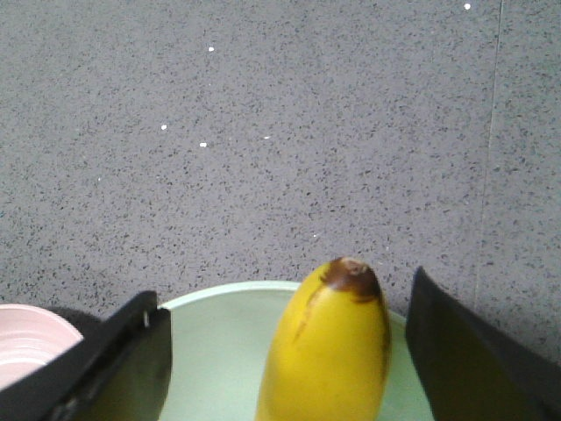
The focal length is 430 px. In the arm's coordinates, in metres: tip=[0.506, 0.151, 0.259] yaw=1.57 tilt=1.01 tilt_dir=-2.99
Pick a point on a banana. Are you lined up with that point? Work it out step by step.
Banana: pixel (328, 359)
Spot straight below the gripper: (300, 335)
Error right in the image ≈ 0.007 m
Error up in the image ≈ -0.007 m
Image right, in the arm's axes = (cos(yaw), sin(yaw)) = (cos(1.57), sin(1.57)) = (0.001, 1.000)
Image up, in the arm's axes = (-sin(yaw), cos(yaw)) = (-1.000, 0.001)
Move = error right × image right + error up × image up = 0.007 × (0.001, 1.000) + (-0.007) × (-1.000, 0.001) = (0.007, 0.007) m
Goal = tip + move = (0.506, 0.151) + (0.007, 0.007) = (0.513, 0.158) m
Distance to move = √(0.007² + 0.007²) = 0.010 m
Lined up (within 0.02 m)? 0.010 < 0.02, so yes
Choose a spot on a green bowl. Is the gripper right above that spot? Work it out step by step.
Green bowl: pixel (224, 324)
Spot straight below the gripper: (300, 335)
Error right in the image ≈ -0.046 m
Error up in the image ≈ 0.027 m
Image right, in the arm's axes = (cos(yaw), sin(yaw)) = (cos(1.57), sin(1.57)) = (0.001, 1.000)
Image up, in the arm's axes = (-sin(yaw), cos(yaw)) = (-1.000, 0.001)
Move = error right × image right + error up × image up = -0.046 × (0.001, 1.000) + 0.027 × (-1.000, 0.001) = (-0.027, -0.046) m
Goal = tip + move = (0.506, 0.151) + (-0.027, -0.046) = (0.479, 0.105) m
Distance to move = √((-0.027)² + (-0.046)²) = 0.053 m
Lined up (within 0.02 m)? 0.053 ≥ 0.02, so no
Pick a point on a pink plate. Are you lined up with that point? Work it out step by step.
Pink plate: pixel (36, 335)
Spot straight below the gripper: (300, 335)
Error right in the image ≈ -0.189 m
Error up in the image ≈ 0.051 m
Image right, in the arm's axes = (cos(yaw), sin(yaw)) = (cos(1.57), sin(1.57)) = (0.001, 1.000)
Image up, in the arm's axes = (-sin(yaw), cos(yaw)) = (-1.000, 0.001)
Move = error right × image right + error up × image up = -0.189 × (0.001, 1.000) + 0.051 × (-1.000, 0.001) = (-0.051, -0.189) m
Goal = tip + move = (0.506, 0.151) + (-0.051, -0.189) = (0.455, -0.038) m
Distance to move = √((-0.051)² + (-0.189)²) = 0.196 m
Lined up (within 0.02 m)? 0.196 ≥ 0.02, so no
